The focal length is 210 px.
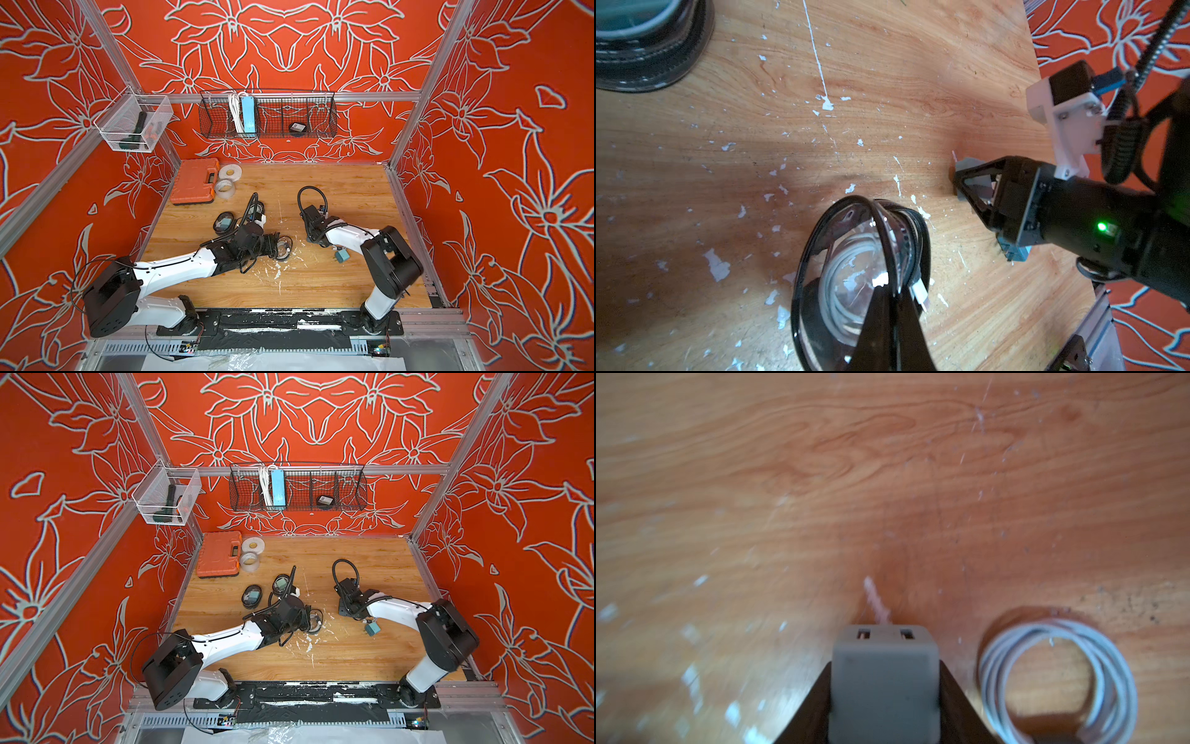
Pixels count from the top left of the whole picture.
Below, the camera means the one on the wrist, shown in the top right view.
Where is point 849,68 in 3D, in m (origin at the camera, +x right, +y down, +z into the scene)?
(-0.049, -0.107, 0.215)

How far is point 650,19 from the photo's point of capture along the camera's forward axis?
0.365 feet

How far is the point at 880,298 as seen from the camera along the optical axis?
8.4 cm

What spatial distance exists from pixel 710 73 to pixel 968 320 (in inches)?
12.75

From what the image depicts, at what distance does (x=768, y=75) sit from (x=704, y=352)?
181mm

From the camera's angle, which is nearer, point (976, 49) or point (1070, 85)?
point (1070, 85)

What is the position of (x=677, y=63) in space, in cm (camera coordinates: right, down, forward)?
(-13.4, -6.7, 12.8)

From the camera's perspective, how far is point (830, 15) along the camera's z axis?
21.4 centimetres

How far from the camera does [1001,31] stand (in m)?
0.442

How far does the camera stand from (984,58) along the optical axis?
14.91 inches

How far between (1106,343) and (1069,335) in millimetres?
180

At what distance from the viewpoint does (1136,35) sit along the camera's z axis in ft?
1.463

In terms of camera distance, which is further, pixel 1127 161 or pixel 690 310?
pixel 1127 161

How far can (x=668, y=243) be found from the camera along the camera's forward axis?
4.81 inches

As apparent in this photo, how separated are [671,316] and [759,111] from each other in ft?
0.430

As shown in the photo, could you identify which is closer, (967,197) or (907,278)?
(907,278)

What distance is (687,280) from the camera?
0.124 m
